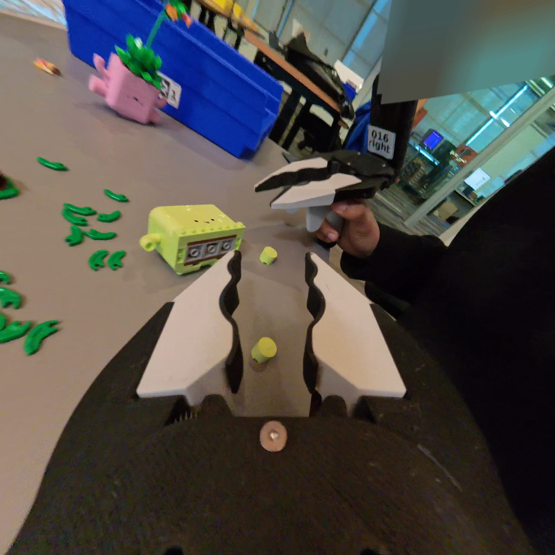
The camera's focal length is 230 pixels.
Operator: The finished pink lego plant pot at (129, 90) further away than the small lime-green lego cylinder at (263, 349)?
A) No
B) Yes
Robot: B) Yes
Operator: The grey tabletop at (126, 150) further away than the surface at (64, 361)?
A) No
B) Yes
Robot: B) Yes
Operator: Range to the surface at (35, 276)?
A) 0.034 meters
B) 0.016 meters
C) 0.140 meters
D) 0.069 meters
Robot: C) 0.140 meters
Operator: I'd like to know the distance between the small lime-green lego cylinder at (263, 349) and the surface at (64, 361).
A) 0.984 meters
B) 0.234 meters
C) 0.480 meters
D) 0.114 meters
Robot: D) 0.114 meters
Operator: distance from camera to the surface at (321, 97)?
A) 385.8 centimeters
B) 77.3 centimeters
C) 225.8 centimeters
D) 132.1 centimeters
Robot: D) 132.1 centimeters
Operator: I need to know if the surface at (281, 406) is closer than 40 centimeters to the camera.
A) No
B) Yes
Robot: B) Yes
